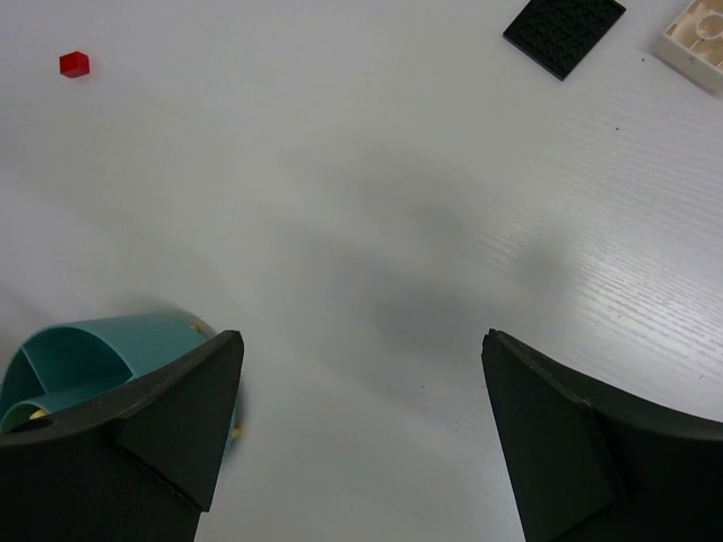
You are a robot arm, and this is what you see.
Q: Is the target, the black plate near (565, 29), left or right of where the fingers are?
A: From what I can see, right.
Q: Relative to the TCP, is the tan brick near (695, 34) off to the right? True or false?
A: True.
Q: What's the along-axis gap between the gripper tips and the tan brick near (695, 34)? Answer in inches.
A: About 6.2 in along the axis.
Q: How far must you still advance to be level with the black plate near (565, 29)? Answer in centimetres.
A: Roughly 19.7 cm.
